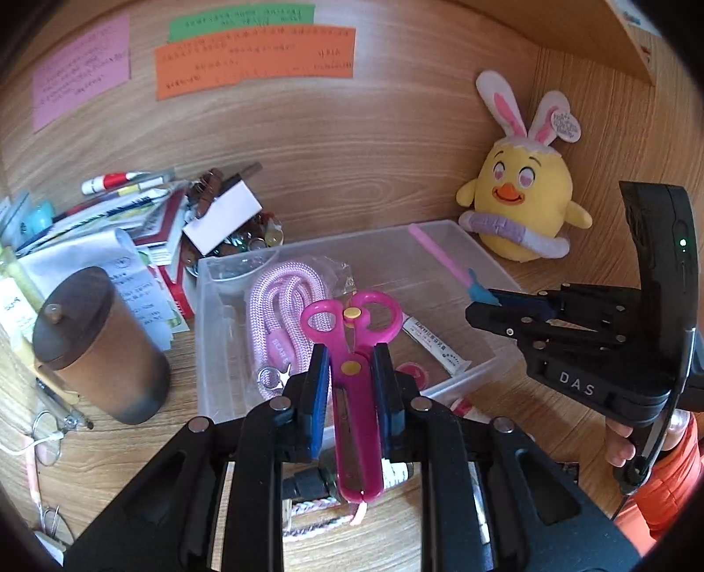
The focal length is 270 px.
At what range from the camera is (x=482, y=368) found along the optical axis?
0.495ft

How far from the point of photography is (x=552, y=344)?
0.347 feet

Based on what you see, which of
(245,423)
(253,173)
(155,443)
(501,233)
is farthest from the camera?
(501,233)

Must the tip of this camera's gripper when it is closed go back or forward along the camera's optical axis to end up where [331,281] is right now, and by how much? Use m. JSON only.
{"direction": "forward", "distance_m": 0.102}

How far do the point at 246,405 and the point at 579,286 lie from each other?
0.27 meters

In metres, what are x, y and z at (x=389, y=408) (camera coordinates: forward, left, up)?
(0.074, -0.011, -0.037)

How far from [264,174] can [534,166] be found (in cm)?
33.2

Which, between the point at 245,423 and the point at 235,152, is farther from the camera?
the point at 235,152

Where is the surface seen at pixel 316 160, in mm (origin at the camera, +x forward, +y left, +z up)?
(290, 41, 144)

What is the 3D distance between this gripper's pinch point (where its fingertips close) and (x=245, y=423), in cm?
7.1

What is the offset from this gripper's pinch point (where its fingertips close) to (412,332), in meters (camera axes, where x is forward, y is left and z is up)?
(0.116, -0.057, -0.010)

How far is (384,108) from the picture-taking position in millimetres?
270

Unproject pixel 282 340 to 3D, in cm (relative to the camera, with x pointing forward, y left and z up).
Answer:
(20.1, 5.4, -4.3)

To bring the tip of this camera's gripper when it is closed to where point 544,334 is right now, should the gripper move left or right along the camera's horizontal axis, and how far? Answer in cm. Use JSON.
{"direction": "right", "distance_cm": 10.1}

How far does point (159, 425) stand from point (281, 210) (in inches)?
10.68

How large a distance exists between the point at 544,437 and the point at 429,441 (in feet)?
0.72

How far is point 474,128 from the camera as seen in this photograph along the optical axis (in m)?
0.32

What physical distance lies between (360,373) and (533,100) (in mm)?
494

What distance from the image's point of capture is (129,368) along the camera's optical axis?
0.453ft

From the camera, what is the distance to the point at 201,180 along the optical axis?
8.95 inches

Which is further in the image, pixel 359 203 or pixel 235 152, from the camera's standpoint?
pixel 359 203

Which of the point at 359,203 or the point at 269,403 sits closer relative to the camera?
the point at 269,403

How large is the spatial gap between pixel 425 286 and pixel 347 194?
15.3cm

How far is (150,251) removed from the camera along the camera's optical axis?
0.17 m

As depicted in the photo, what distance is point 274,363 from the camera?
0.19 meters

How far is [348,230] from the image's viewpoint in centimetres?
37.2

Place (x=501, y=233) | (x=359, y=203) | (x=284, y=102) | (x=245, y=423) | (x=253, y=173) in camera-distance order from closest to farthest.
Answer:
(x=245, y=423), (x=284, y=102), (x=253, y=173), (x=501, y=233), (x=359, y=203)
